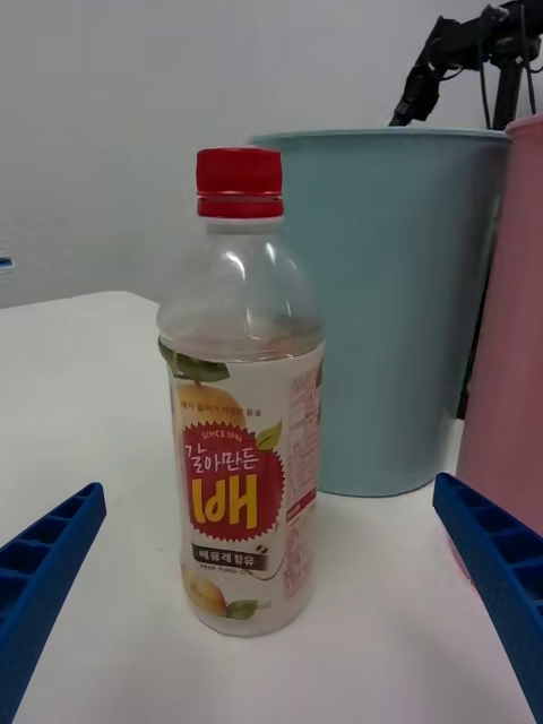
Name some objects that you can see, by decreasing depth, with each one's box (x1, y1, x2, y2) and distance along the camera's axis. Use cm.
light blue bin: [256, 129, 508, 495]; 22.6 cm
pink bin: [457, 115, 543, 535]; 20.5 cm
plastic bottle: [157, 147, 324, 636]; 15.2 cm

